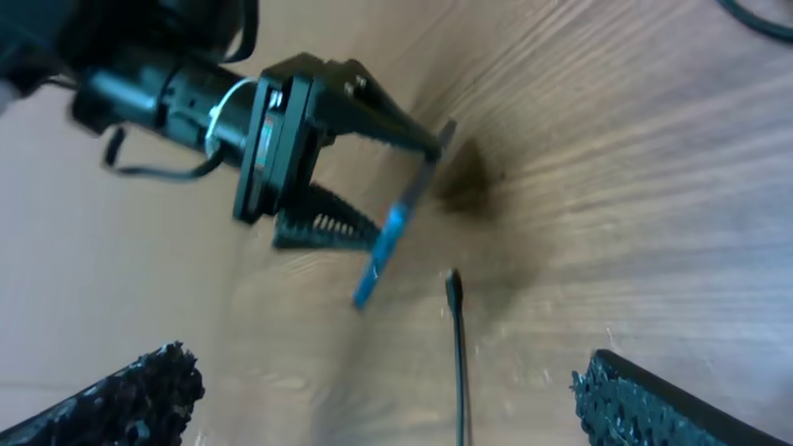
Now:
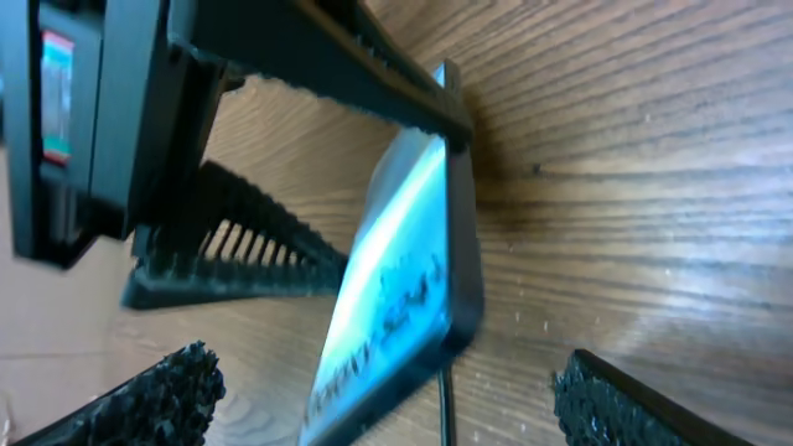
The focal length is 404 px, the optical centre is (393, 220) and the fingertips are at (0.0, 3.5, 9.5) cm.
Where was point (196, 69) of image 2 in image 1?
[312, 132]
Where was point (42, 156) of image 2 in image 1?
[253, 167]
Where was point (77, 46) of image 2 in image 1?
[274, 124]
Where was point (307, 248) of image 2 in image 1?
[359, 225]
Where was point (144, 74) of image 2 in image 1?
[294, 134]
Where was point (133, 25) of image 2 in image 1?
[294, 114]
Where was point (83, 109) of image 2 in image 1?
[272, 149]
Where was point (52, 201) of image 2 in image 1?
[252, 188]
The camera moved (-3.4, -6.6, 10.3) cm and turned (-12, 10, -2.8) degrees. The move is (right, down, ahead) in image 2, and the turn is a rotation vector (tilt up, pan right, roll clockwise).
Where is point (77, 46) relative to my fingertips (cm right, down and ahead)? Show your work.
In image 1: (274, 124)
Lens distortion: small
Corrected for the turn = (274, 124) rotated by (12, -10, 2.8) degrees = (186, 8)
Parallax in x = 186 − 77 = 109 px
Pixels from centre = 186 − 393 = -207 px
Depth = (focal length × move right − pixels from centre × move ahead) / parallax = (404 × (-3.4) − (-207) × 10.3) / 109 = (-1373.6 − (-2132.1)) / 109 = 758.5 / 109 = 7.0 cm
Right of the camera = (x − centre x) × depth / focal length = (77 − 393) × 7.0 / 404 = -5.5 cm
Down from the camera = (y − centre y) × depth / focal length = (46 − 220) × 7.0 / 404 = -3.0 cm
From the fingertips = (right, down, depth) − fingertips = (-5.5, -3.0, 7.0) − (0.0, 3.5, 9.5) = (-5.5, -6.5, -2.5) cm
Between the fingers? no
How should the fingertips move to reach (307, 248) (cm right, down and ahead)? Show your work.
In image 1: (359, 225)
Lens distortion: small
Corrected for the turn = (359, 225) rotated by (12, -10, 2.8) degrees = (286, 134)
Parallax in y = 134 − 248 = -114 px
Pixels from centre = 134 − 220 = -86 px
Depth = (focal length × move down − pixels from centre × move ahead) / parallax = (404 × (-6.6) − (-86) × 10.3) / (-114) = (-2666.4 − (-885.8)) / (-114) = -1780.6 / (-114) = 15.6 cm
Right of the camera = (x − centre x) × depth / focal length = (307 − 393) × 15.6 / 404 = -3.3 cm
Down from the camera = (y − centre y) × depth / focal length = (248 − 220) × 15.6 / 404 = 1.1 cm
From the fingertips = (right, down, depth) − fingertips = (-3.3, 1.1, 15.6) − (0.0, 3.5, 9.5) = (-3.3, -2.4, 6.1) cm
Between the fingers? no
